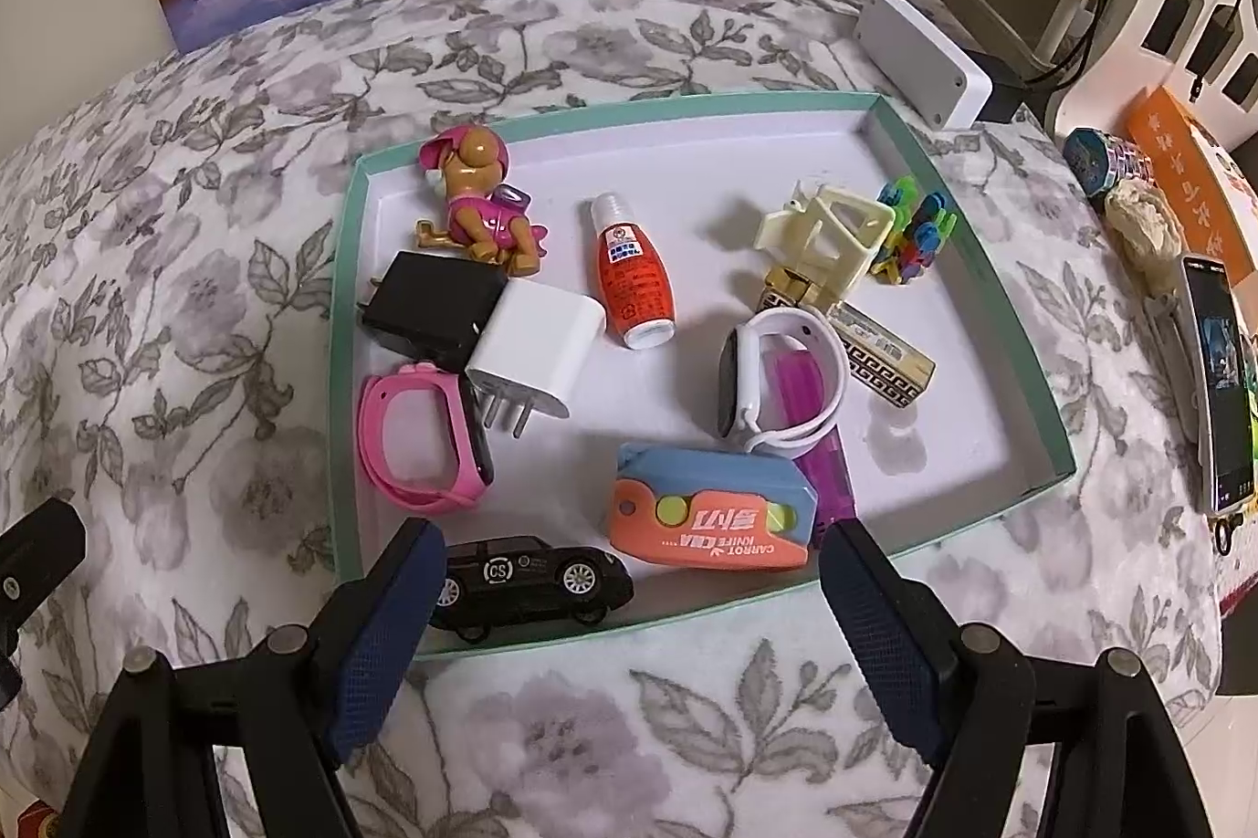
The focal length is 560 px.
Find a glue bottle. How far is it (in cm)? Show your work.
Location: (631, 274)
Edges: (596, 281), (661, 259)
Apparent span = √((661 − 596)² + (281 − 259)²) = 69 px
Real span ≈ 2.8 cm
Depth = focal length × real span / apparent span = 560 × 2.8 / 69 = 22.7 cm
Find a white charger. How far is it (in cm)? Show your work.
Location: (534, 348)
Edges: (481, 336), (578, 376)
Apparent span = √((578 − 481)² + (376 − 336)²) = 105 px
Real span ≈ 4.0 cm
Depth = focal length × real span / apparent span = 560 × 4.0 / 105 = 21.3 cm
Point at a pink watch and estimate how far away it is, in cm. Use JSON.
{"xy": [420, 437], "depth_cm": 21.9}
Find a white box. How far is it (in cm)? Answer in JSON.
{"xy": [922, 58], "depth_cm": 29.1}
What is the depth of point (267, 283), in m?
0.25
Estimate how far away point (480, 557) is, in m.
0.18
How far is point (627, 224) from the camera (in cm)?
23.8
